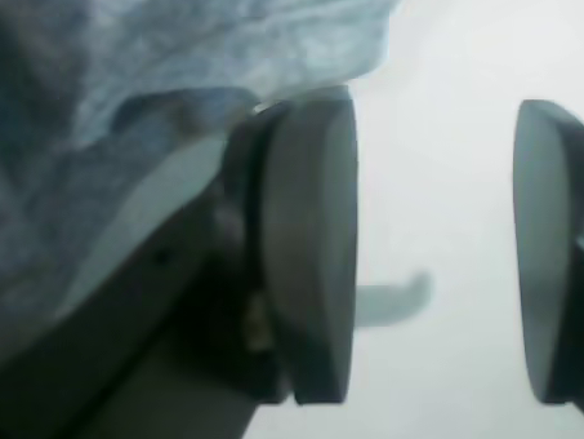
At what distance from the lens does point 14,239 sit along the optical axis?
0.137m

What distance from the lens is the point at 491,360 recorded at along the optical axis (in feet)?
0.733

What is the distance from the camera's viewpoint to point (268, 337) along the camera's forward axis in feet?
0.298

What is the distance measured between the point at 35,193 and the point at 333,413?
0.352 feet

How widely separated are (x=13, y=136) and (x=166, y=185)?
3.8cm

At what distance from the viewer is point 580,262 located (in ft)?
0.252

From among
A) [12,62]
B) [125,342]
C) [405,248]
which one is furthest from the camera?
[405,248]

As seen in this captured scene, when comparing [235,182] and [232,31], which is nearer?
[235,182]

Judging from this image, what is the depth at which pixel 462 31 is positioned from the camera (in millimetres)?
175

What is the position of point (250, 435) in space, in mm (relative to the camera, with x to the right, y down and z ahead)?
(-10, 62, 215)

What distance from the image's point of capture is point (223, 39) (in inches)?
6.28

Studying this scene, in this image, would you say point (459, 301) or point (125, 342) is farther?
point (459, 301)

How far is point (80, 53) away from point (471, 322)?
0.441ft

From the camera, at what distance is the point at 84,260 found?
0.590 feet

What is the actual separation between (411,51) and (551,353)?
0.351ft

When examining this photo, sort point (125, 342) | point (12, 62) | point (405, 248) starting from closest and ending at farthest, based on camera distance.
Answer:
point (125, 342)
point (12, 62)
point (405, 248)

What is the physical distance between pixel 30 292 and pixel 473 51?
11.8 cm

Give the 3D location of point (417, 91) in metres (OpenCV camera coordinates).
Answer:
(0.032, -0.033, 0.179)

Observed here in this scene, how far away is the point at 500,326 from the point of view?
0.218m

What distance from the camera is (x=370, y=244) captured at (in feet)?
0.644

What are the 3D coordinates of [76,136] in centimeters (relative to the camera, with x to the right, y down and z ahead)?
(-4.1, -1.7, 15.5)
